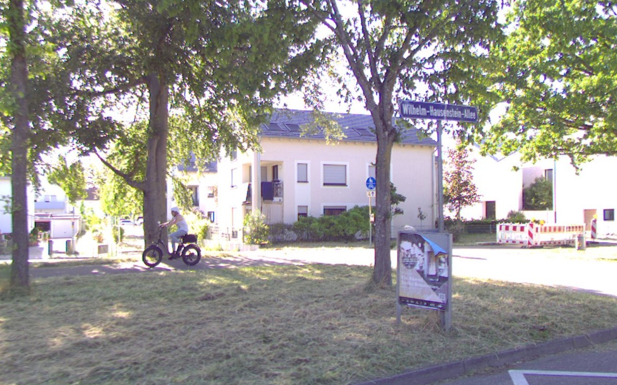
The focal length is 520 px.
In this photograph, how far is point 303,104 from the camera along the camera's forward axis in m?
17.0

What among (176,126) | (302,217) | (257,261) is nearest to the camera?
(257,261)

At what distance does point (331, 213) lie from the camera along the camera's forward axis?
34.3 metres

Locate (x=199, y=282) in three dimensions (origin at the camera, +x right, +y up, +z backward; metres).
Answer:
(-2.04, -1.62, -9.57)

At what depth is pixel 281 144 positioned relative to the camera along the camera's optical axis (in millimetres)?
35476

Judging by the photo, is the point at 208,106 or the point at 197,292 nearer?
the point at 197,292

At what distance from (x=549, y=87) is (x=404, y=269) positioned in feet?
57.1

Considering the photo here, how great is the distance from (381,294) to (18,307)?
5425 millimetres

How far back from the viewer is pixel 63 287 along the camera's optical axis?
9328 millimetres

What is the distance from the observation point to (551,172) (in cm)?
6120

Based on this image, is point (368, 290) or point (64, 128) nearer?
point (368, 290)

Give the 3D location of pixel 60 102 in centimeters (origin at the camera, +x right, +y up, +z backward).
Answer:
(-897, 314, -1831)

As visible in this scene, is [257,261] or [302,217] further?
[302,217]

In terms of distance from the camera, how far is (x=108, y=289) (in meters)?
8.61

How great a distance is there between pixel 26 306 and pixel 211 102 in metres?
14.4

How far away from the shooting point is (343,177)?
3751 centimetres

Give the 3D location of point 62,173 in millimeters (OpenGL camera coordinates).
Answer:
(-12331, 936, -25295)

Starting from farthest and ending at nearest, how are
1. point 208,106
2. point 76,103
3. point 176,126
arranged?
1. point 176,126
2. point 208,106
3. point 76,103

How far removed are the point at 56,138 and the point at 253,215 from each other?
14026 mm

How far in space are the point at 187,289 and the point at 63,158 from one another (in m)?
18.6

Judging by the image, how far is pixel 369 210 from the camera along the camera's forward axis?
113 feet

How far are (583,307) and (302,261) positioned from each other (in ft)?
28.0

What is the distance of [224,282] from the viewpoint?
9805mm
